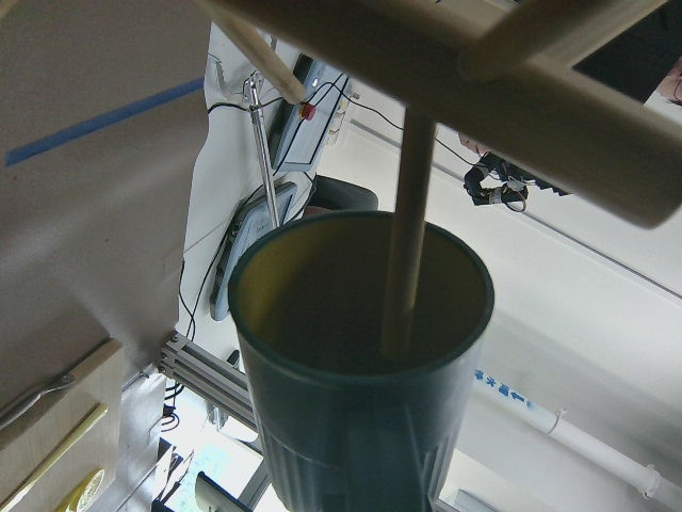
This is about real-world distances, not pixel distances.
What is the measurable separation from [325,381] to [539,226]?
2529 mm

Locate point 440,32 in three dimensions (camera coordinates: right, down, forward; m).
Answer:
(0.023, -0.053, 0.115)

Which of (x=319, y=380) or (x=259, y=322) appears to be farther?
(x=259, y=322)

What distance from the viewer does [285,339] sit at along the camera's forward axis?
0.620 ft

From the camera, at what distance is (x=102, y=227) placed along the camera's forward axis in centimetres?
42.1

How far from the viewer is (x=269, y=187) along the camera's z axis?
91.0 cm

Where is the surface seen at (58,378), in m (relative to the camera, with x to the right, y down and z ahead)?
(-0.275, 0.116, 0.480)

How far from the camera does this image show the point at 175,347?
666mm

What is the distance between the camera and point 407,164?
13.6cm

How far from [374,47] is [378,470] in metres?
0.098

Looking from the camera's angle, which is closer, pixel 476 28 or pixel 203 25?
pixel 476 28

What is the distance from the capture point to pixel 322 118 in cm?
102.7

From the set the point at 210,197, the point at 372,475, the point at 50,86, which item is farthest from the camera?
the point at 210,197

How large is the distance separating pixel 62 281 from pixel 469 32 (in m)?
0.400

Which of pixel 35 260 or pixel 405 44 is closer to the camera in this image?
pixel 405 44

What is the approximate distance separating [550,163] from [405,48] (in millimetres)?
44

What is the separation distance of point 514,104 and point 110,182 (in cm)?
36.4

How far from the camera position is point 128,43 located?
0.341 meters

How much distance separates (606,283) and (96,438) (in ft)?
8.087

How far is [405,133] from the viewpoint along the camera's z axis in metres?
0.133

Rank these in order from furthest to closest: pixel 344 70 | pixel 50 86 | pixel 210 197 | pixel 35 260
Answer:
pixel 210 197 > pixel 35 260 > pixel 50 86 > pixel 344 70

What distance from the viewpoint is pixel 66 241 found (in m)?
0.388

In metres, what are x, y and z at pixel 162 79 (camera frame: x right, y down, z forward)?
(-0.142, -0.142, 0.393)
